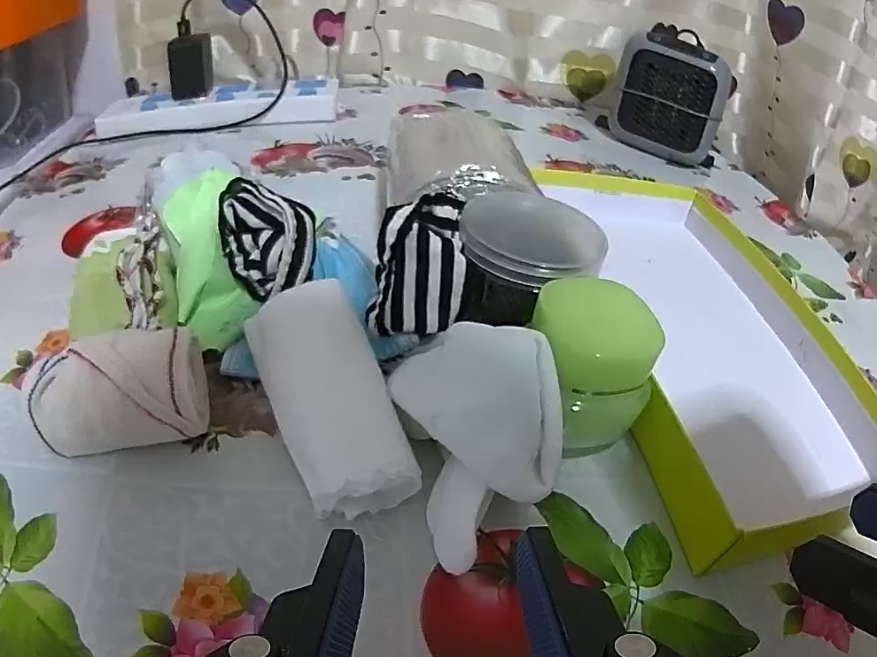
Judging by the photo, is the power strip located at (312, 99) more to the left or more to the right than the green jar located at (602, 331)?

left

Which vertical direction in the frame gets the power strip located at (312, 99) over to the green jar located at (602, 331)?

down

What is the depth of the green jar located at (602, 331) relative to the power strip located at (312, 99), as seen from the camera: farther or closer?

closer

